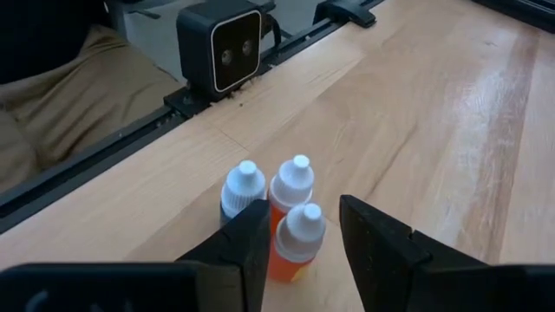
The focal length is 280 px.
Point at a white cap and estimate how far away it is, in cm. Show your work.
Pixel: (291, 183)
Edge pixels: (269, 194), (313, 173)
Span in the image = √((313 - 269)² + (194 - 173)²) = 49 px
True span ≈ 1.9 cm
Depth = focal length · true span / span in the image = 280 · 1.9 / 49 = 10.9 cm
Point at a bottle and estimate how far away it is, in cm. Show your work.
Pixel: (297, 239)
Edge pixels: (276, 234), (318, 251)
Span in the image = √((318 - 276)² + (251 - 234)²) = 45 px
True span ≈ 1.6 cm
Depth = focal length · true span / span in the image = 280 · 1.6 / 45 = 10.0 cm
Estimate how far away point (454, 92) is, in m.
0.24
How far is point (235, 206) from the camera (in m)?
0.10
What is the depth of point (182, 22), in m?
0.15
